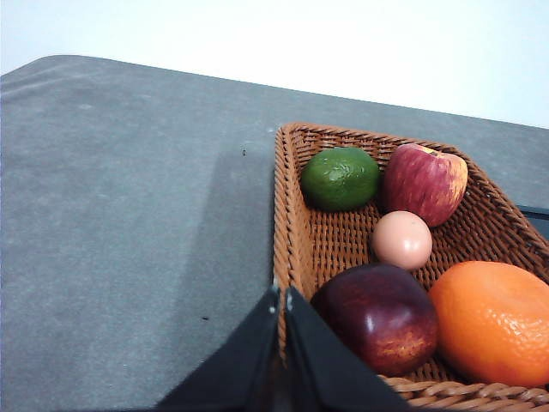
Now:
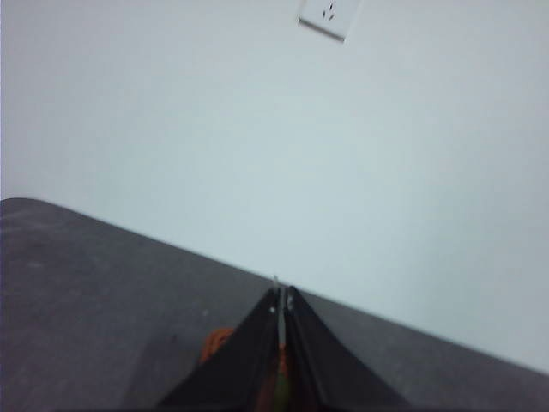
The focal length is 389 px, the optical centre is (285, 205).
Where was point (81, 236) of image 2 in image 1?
[124, 79]
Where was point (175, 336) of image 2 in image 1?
[244, 149]
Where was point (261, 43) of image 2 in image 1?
out of view
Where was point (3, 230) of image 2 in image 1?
[45, 82]
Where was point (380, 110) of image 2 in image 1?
out of view
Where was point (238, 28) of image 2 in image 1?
out of view
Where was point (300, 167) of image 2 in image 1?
out of view
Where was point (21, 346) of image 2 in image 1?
[92, 170]
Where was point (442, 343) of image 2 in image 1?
[537, 131]
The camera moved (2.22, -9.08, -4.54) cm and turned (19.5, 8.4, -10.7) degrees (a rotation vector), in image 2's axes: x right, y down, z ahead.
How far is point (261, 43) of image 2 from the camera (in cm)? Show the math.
Match in image 1: out of view, so can't triangulate
Estimated depth ≈ 69.2 cm
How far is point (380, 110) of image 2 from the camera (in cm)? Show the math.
Match in image 1: out of view, so can't triangulate
Estimated depth ≈ 73.5 cm
